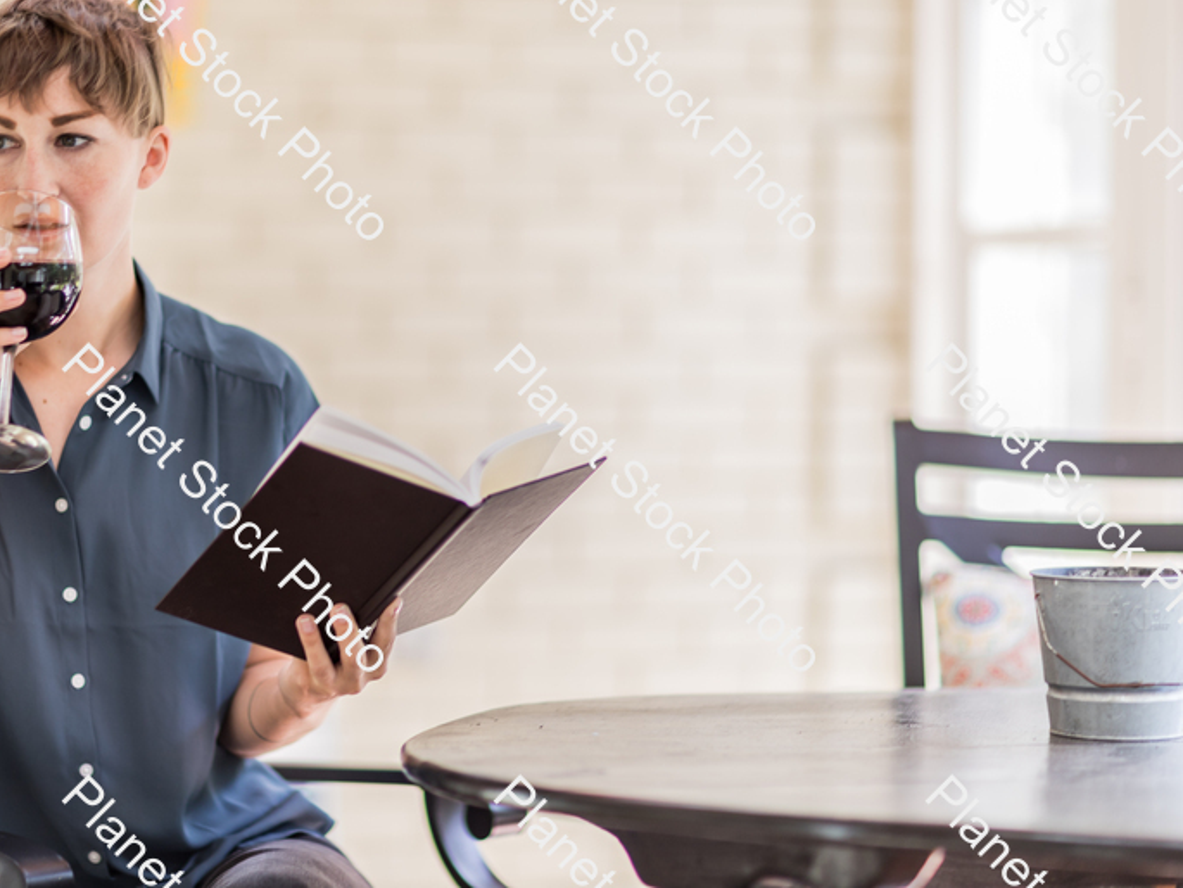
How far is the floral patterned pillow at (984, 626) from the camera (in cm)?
536.5
